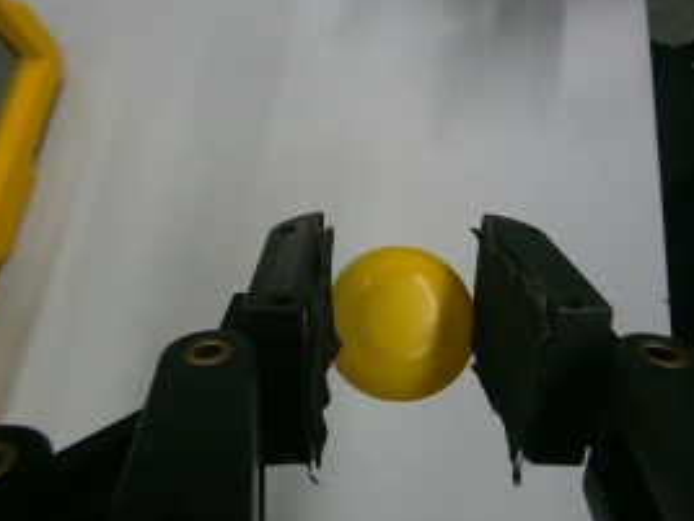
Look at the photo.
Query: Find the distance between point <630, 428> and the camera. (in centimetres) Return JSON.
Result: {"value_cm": 6.3}
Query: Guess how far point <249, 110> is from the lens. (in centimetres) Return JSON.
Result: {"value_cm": 32.3}
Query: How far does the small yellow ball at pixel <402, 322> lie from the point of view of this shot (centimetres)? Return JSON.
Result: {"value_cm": 8.7}
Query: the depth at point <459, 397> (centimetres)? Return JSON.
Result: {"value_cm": 26.2}
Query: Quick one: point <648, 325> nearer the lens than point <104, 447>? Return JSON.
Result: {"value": false}
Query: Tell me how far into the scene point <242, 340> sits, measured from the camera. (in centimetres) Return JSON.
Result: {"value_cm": 7.2}
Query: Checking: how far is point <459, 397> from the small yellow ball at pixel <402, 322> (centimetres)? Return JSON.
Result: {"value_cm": 18.8}
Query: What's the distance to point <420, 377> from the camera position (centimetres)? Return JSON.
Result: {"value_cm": 8.6}
